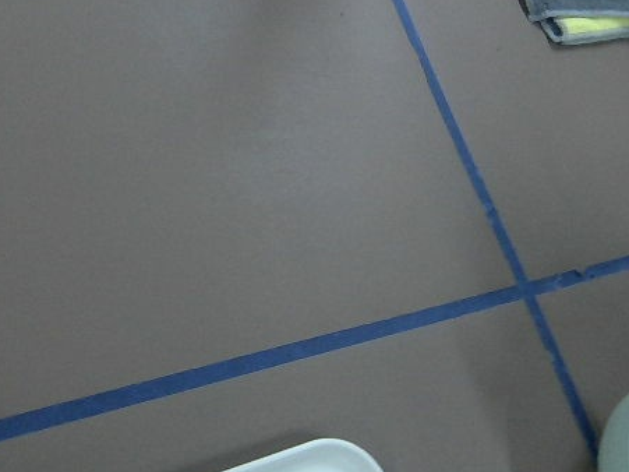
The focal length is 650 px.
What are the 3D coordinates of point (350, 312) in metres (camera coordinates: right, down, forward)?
(0.021, 0.044, 0.377)

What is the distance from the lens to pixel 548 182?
18.34 inches

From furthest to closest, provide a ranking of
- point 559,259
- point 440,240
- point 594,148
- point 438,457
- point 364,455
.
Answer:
point 594,148
point 559,259
point 440,240
point 438,457
point 364,455

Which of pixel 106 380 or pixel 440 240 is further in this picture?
pixel 440 240

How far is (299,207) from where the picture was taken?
0.390 metres

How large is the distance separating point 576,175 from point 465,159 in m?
0.094

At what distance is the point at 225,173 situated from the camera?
0.381 metres

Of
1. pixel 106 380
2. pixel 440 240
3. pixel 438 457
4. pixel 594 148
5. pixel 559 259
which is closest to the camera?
pixel 106 380

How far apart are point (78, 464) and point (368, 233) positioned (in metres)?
0.204

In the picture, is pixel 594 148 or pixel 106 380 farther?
pixel 594 148

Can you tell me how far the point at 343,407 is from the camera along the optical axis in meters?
0.356

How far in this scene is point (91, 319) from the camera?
1.071 feet

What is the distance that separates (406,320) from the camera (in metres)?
0.388

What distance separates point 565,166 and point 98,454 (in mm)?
366

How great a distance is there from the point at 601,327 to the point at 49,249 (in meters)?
0.347

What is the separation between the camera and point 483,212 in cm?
43.6

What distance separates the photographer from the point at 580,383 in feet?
1.360

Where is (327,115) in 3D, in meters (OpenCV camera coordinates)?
(0.008, -0.079, 0.421)

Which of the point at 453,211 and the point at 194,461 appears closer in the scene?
the point at 194,461

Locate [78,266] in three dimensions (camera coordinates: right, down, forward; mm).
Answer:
(-122, 16, 334)

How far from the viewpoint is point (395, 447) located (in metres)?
0.358

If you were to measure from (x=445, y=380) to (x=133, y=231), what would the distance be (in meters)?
0.198

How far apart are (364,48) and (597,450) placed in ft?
0.981
